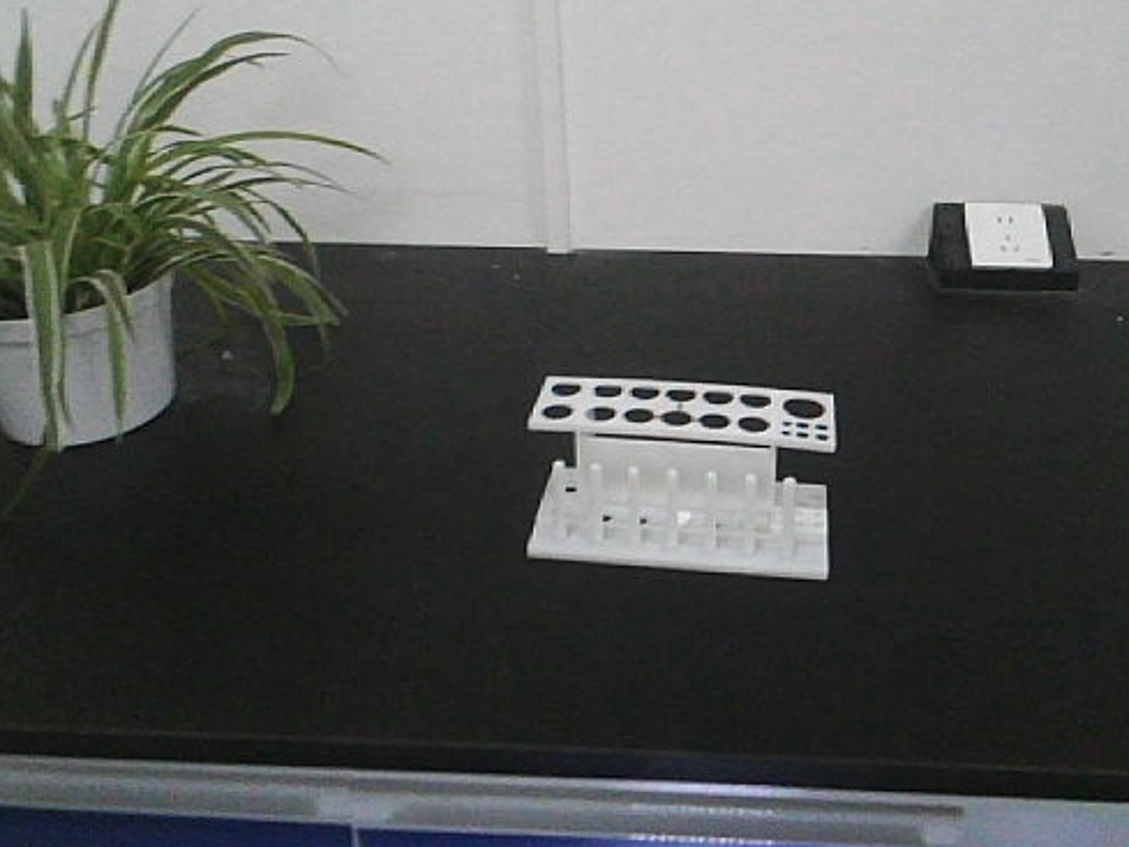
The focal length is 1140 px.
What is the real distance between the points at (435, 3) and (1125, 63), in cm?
74.2
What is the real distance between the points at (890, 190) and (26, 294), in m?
0.855
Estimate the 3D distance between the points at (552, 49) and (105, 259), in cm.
50.5
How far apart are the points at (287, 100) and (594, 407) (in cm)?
65.0
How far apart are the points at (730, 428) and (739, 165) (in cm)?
52.1
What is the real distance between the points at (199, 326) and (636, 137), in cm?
49.8
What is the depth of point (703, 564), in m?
0.808
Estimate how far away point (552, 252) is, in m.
1.316
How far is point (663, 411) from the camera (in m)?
0.830
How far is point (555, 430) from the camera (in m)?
0.811
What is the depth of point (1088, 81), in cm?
123.0
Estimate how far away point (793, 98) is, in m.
1.235
